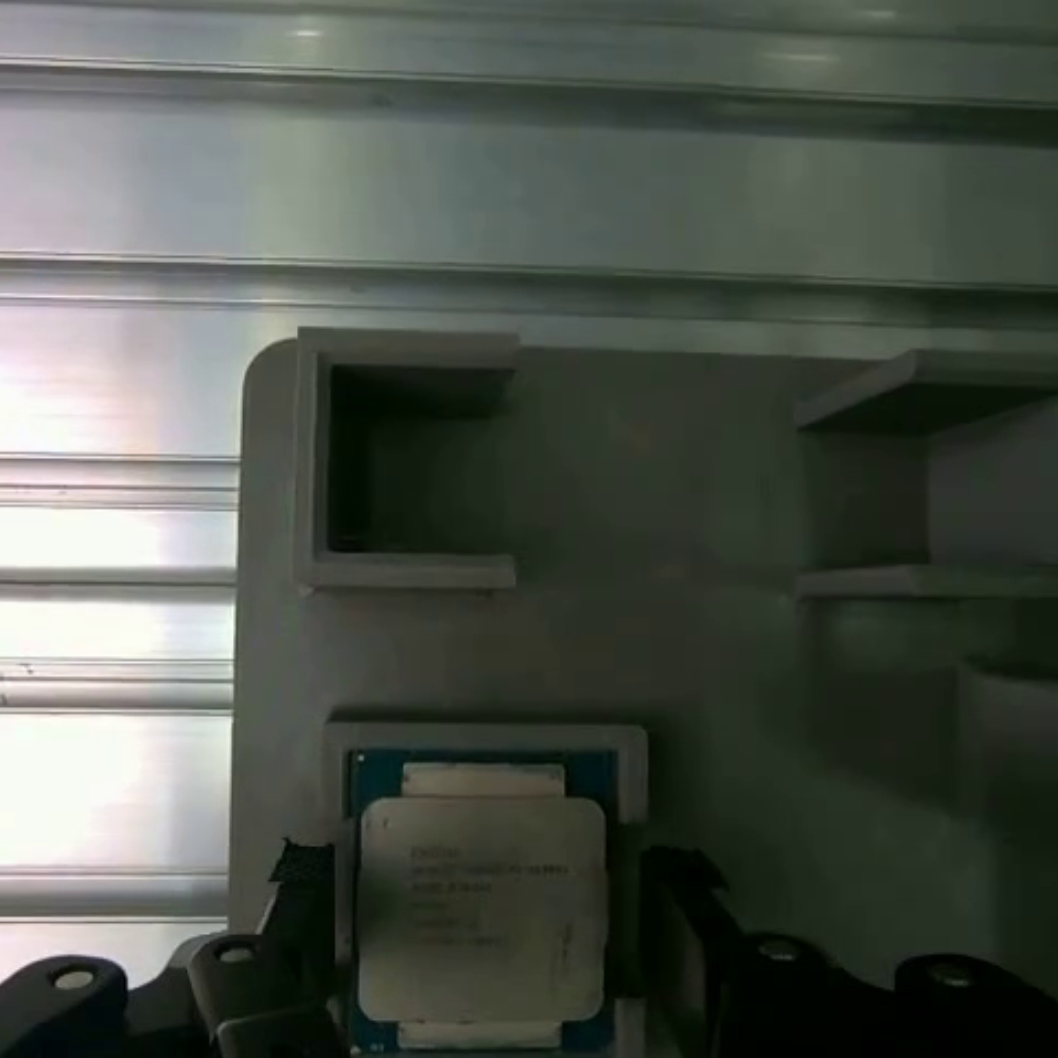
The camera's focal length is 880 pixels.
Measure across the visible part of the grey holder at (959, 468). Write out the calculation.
Actual size ≈ 3.8 cm
Opposite edges: (956, 353), (956, 596)
Apparent size = 596 - 353 = 243 px
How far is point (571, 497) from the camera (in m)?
0.168
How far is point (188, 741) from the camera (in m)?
0.168
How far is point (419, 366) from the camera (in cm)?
13.2
